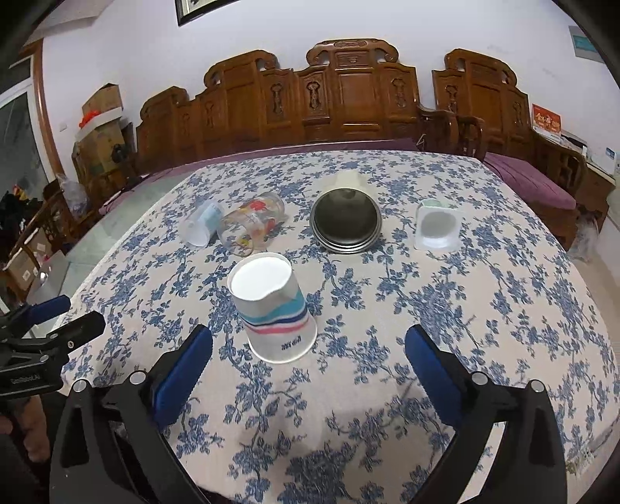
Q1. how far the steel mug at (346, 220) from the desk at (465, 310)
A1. It's about 19.4 centimeters.

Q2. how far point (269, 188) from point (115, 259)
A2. It's about 39.1 centimeters.

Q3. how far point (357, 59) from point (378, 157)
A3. It's about 91.6 centimeters.

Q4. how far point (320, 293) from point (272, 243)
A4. It's about 12.5 centimeters.

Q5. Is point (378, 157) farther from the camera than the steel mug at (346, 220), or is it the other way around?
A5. Point (378, 157), it's more distant.

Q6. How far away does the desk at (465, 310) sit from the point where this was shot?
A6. Roughly 21.7 centimeters from the viewpoint.

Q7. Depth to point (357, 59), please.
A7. About 95.6 centimeters from the camera.

